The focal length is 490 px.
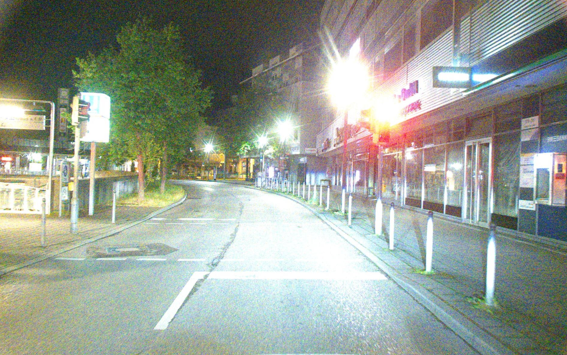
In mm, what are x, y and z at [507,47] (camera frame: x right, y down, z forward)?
(4593, -2531, 9908)

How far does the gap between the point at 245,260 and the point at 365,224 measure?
6.46m

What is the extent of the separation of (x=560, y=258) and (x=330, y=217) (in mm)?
8337

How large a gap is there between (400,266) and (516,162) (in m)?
6.11

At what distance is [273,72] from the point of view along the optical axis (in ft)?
210

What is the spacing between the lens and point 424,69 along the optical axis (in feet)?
49.6

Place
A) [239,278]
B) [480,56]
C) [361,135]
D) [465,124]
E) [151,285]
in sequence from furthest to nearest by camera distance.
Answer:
1. [361,135]
2. [465,124]
3. [480,56]
4. [239,278]
5. [151,285]

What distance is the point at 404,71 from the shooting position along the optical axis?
56.9 ft

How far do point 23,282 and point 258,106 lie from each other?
46.0m

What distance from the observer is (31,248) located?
923 cm

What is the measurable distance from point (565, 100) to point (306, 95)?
43.0m

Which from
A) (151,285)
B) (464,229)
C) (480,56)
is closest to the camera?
(151,285)

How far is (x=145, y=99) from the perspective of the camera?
21149mm

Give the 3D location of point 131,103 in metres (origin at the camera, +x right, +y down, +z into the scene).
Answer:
(-6.04, -2.79, 19.36)

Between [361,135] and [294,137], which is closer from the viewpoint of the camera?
[361,135]

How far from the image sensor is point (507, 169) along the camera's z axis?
12658 millimetres

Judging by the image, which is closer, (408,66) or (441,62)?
(441,62)

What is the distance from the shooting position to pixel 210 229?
43.8ft

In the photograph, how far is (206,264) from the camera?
8.22 m

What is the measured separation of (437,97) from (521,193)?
3.58m

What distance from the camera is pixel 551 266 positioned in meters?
7.90

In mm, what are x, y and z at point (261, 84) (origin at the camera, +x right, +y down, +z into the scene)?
(-2551, -10079, 55459)

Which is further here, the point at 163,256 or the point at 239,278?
the point at 163,256
